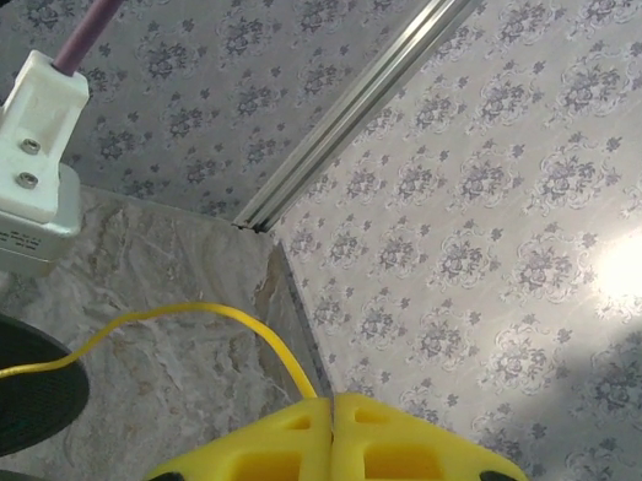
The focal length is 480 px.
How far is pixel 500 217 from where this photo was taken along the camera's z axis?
483 millimetres

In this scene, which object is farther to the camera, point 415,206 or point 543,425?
point 415,206

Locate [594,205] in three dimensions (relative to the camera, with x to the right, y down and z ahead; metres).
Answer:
(0.243, -0.031, 0.420)

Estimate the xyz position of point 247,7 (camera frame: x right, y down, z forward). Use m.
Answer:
(-0.077, -0.243, 0.498)

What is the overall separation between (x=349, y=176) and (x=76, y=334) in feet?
1.244

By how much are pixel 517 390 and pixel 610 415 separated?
0.255ft

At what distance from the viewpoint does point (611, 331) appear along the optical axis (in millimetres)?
393

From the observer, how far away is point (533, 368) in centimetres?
43.3

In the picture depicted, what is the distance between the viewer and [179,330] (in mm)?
505

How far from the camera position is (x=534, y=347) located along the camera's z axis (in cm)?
43.5

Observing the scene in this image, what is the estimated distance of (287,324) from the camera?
619 mm

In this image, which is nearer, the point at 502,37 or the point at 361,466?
the point at 361,466

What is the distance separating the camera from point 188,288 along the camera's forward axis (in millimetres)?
548

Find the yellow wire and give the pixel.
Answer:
(205, 307)

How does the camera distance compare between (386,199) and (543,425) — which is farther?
(386,199)

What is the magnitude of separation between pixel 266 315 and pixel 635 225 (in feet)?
1.330

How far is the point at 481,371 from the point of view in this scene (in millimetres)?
466

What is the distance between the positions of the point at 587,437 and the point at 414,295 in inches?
8.40
